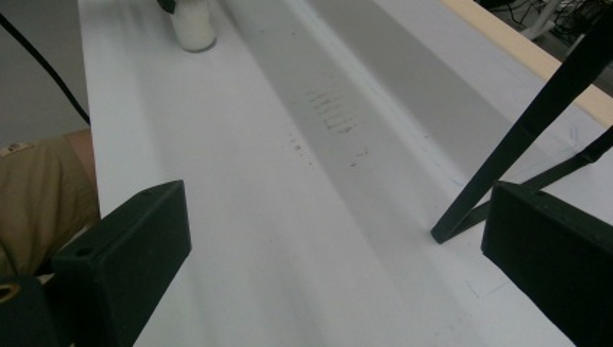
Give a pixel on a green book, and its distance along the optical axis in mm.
The camera can't see the green book from here.

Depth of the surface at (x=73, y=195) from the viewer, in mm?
From where the picture was taken, the surface at (x=73, y=195) is about 450 mm away.

